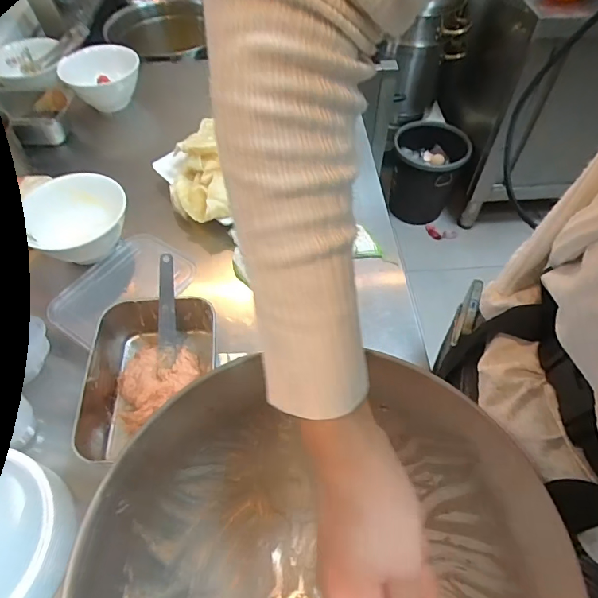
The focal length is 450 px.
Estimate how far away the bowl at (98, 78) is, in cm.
85.4
